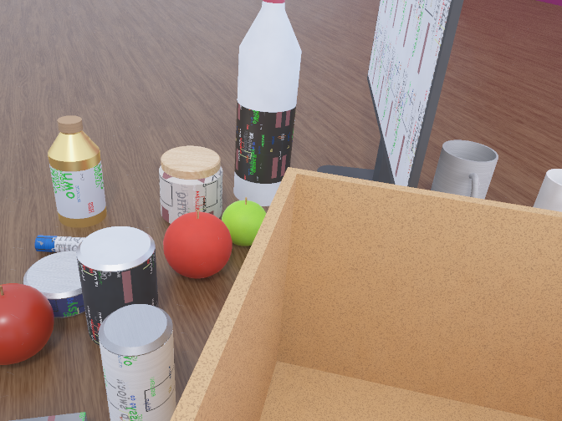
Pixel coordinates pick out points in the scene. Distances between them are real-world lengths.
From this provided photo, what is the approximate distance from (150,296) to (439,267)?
0.28 meters

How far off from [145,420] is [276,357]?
0.523 feet

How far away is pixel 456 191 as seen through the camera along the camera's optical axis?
756 millimetres

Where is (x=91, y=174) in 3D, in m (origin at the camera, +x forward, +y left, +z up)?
(0.678, 0.254, 0.049)

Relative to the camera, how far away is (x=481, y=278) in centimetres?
42.6

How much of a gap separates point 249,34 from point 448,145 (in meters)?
0.35

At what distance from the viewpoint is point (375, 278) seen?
448 mm

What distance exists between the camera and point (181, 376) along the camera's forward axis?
1.644 feet

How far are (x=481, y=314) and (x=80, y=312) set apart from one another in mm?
412

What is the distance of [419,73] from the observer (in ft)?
1.72

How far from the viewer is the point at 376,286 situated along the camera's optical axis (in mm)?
452

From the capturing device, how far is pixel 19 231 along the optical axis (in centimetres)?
68.6

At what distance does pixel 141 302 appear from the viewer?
19.72 inches

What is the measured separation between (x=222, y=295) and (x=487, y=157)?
1.514 ft

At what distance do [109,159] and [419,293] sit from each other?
0.64 metres

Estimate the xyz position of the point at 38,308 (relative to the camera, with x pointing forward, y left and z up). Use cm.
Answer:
(48.2, 23.1, -9.4)

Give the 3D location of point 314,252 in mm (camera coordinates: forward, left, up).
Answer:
(448, -30, -37)

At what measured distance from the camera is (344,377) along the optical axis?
1.684ft
